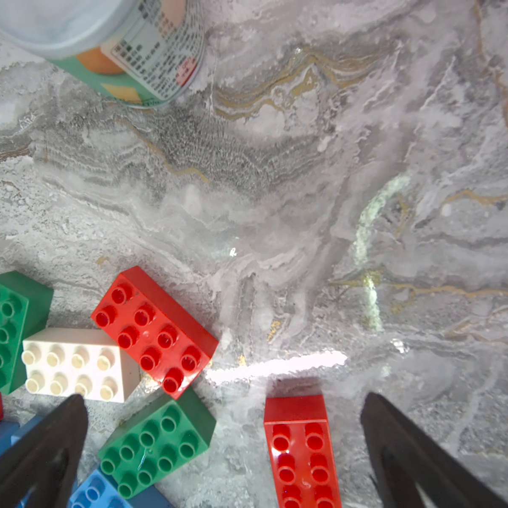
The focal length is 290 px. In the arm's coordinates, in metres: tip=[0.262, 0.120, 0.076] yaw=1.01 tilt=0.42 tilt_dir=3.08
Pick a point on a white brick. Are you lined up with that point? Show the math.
White brick: at (79, 363)
Going straight down, the gripper lands at: (248, 334)
Offset right in the image ≈ -0.093 m
Offset up in the image ≈ -0.016 m
Image right, in the arm's axes = (cos(yaw), sin(yaw)) = (cos(1.01), sin(1.01)) = (0.532, 0.847)
Image up, in the arm's axes = (-sin(yaw), cos(yaw)) = (-0.847, 0.532)
Move = offset right × image right + offset up × image up = -0.093 × (0.532, 0.847) + (-0.016) × (-0.847, 0.532) = (-0.036, -0.087) m
Target = tip + move = (0.262, 0.120) + (-0.036, -0.087) = (0.226, 0.033) m
Length of the move = √((-0.036)² + (-0.087)²) = 0.094 m
Lined up (within 0.02 m)? 0.094 ≥ 0.02, so no
